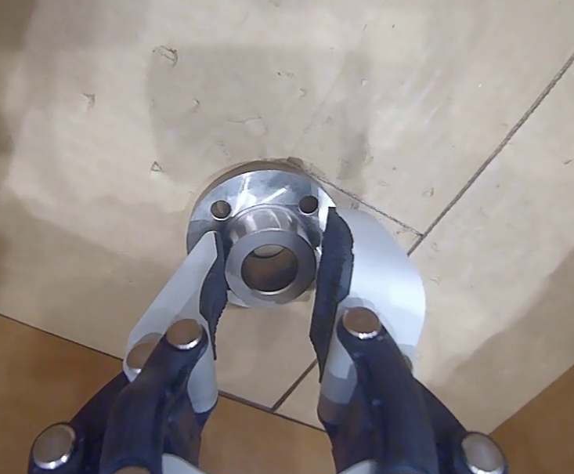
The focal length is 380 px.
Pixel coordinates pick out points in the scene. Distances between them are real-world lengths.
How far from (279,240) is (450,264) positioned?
7.5cm

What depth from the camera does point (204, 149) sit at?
4.86 inches

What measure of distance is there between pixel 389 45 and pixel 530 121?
57mm

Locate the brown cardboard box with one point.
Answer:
(24, 37)

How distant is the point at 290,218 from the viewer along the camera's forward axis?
0.122 m

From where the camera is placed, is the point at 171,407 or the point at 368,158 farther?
the point at 368,158

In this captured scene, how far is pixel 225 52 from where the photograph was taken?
112 mm

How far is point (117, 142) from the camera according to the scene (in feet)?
0.396

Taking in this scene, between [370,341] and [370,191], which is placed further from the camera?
[370,191]

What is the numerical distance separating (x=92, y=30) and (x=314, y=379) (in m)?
0.159

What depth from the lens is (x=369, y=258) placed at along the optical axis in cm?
10.3

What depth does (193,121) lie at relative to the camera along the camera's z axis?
120 mm

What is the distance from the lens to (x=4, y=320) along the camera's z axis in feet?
0.467

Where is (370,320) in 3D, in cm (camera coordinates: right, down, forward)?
(1.9, 2.0, 8.8)

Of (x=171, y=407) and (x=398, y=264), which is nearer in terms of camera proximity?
(x=171, y=407)

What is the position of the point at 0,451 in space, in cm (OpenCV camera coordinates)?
(-9.0, 6.7, 10.9)

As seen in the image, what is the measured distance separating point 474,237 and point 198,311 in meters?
0.109

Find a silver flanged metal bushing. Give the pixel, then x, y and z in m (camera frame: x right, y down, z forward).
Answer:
(266, 269), at (-0.008, 0.012, 0.125)

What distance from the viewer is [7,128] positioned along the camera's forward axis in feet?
0.378
